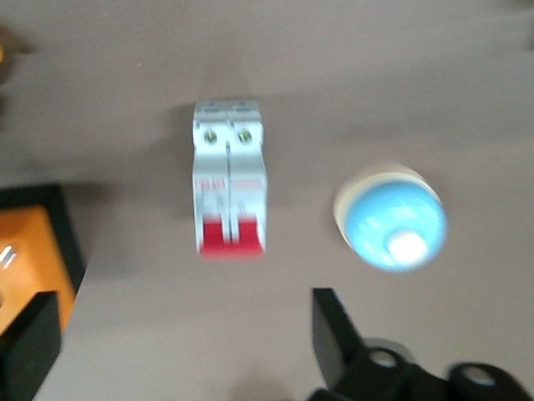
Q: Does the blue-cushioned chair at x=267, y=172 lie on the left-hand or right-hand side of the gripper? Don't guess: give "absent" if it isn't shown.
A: absent
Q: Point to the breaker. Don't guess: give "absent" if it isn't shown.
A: x=230, y=194
